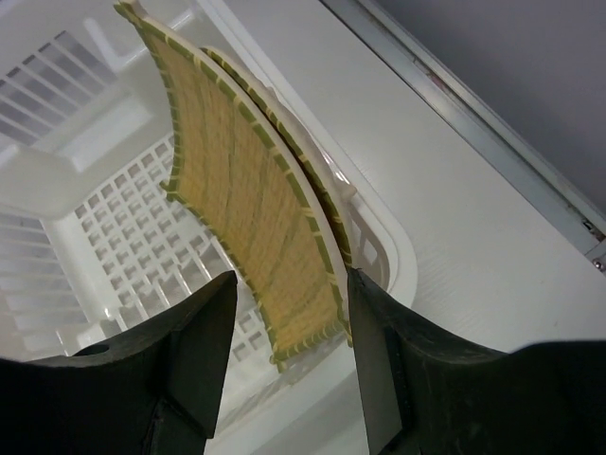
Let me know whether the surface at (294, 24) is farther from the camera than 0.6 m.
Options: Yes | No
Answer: No
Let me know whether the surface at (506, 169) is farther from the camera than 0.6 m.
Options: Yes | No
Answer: No
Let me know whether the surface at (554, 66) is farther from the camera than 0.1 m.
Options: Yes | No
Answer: Yes
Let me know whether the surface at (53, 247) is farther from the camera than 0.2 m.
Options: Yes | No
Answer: Yes
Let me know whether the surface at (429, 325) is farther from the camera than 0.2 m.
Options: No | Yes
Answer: No
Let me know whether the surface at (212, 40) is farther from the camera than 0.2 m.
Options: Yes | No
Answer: Yes
